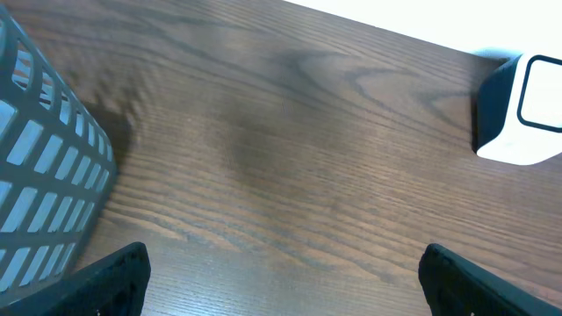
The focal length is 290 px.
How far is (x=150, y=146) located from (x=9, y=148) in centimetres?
17.2

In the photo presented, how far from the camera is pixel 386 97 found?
1.307 feet

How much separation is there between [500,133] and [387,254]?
0.662 ft

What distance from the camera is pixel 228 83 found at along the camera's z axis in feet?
1.204

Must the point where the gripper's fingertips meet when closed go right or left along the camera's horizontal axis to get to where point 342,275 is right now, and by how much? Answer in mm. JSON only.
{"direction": "right", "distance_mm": 67}

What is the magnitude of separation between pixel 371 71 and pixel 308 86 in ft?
0.321

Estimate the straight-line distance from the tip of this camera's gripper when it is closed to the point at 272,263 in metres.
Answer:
0.235

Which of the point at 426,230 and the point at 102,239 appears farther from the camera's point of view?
the point at 426,230

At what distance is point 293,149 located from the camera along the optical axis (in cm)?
35.6

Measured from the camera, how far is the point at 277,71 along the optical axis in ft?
1.256

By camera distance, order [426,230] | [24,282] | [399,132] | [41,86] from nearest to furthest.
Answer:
[41,86], [24,282], [426,230], [399,132]

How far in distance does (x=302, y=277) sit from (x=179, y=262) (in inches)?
5.27

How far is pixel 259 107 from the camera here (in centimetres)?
36.4

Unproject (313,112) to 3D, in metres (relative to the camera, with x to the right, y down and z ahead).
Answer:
(0.039, -0.061, 0.374)

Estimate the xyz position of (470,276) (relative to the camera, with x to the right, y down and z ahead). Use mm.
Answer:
(48, 30, 72)

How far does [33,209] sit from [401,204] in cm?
36.1

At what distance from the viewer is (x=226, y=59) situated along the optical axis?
37.6 centimetres

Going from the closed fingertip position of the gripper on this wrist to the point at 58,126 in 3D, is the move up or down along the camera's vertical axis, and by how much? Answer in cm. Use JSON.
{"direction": "up", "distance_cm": 5.6}

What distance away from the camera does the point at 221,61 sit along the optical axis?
1.226 feet

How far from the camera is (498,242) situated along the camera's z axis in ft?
1.197

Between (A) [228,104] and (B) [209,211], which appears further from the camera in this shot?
(A) [228,104]

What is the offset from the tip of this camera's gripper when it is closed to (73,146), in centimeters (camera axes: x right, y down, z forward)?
(-16.2, -4.4, 12.3)

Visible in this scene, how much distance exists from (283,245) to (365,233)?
0.101m

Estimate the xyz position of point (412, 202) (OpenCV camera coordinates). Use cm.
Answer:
(16.3, 5.5, 36.2)

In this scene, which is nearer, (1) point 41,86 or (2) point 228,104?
(1) point 41,86

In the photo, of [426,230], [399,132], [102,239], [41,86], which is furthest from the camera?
[399,132]

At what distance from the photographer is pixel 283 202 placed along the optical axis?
335mm
